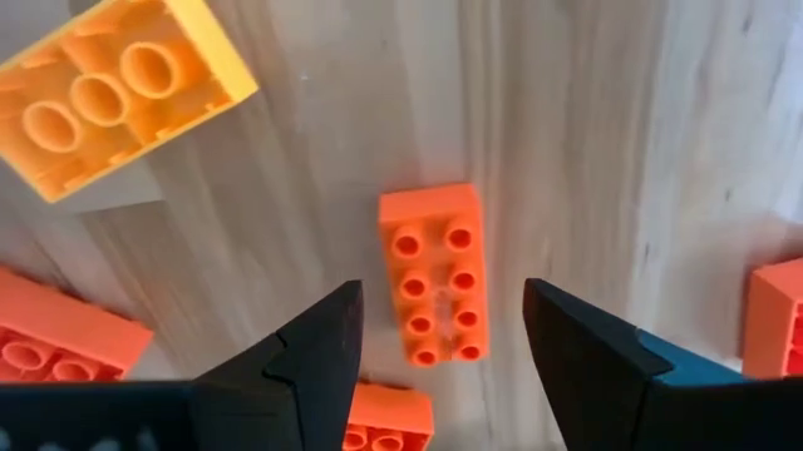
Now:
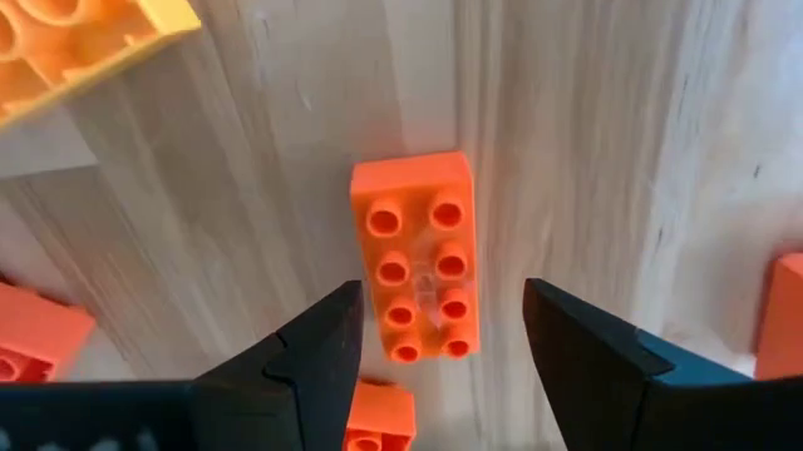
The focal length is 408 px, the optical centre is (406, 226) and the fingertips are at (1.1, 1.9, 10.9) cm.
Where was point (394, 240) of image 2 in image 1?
[415, 261]
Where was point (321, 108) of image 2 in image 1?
[351, 150]
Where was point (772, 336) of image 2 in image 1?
[754, 340]
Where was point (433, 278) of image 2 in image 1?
[448, 292]
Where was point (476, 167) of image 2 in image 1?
[483, 196]
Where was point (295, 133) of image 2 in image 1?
[330, 170]
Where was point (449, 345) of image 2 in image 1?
[463, 350]
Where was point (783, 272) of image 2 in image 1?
[758, 283]
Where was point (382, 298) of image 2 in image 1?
[404, 310]
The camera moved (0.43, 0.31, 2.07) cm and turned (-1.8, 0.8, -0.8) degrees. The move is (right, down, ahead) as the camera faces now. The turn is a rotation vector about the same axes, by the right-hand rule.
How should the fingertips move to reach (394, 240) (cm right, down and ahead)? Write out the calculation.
In image 1: (415, 261)
Lens distortion: small
Without the rotation = (415, 261) rotated by (1.8, -0.8, 0.8) degrees = (409, 248)
Shift in x = 409 - 394 = 15 px
Pixels from centre = 409 - 406 = 3 px
Depth = (focal length * move right - pixels from centre * move ahead) / shift = (408 * 0.43 - 3 * 2.07) / 15 = (175.44 - 6.21) / 15 = 169.23 / 15 = 11.3 cm
Right of the camera = (x - centre x) * depth / focal length = (394 - 406) * 11.3 / 408 = -0.3 cm
Down from the camera = (y - centre y) * depth / focal length = (240 - 226) * 11.3 / 408 = 0.4 cm
Offset = (right, down, depth) - fingertips = (-0.3, 0.4, 11.3) - (1.1, 1.9, 10.9) = (-1.4, -1.5, 0.4) cm
Between the fingers? maybe
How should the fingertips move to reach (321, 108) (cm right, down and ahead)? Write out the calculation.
In image 1: (351, 150)
Lens distortion: small
Without the rotation = (351, 150) rotated by (1.8, -0.8, 0.8) degrees = (346, 136)
Shift in y = 136 - 108 = 28 px
Pixels from centre = 136 - 226 = -90 px
Depth = (focal length * move down - pixels from centre * move ahead) / shift = (408 * 0.31 - (-90) * 2.07) / 28 = (126.48 - (-186.3)) / 28 = 312.78 / 28 = 11.2 cm
Right of the camera = (x - centre x) * depth / focal length = (321 - 406) * 11.2 / 408 = -2.3 cm
Down from the camera = (y - centre y) * depth / focal length = (108 - 226) * 11.2 / 408 = -3.2 cm
Offset = (right, down, depth) - fingertips = (-2.3, -3.2, 11.2) - (1.1, 1.9, 10.9) = (-3.4, -5.1, 0.3) cm
Between the fingers? no
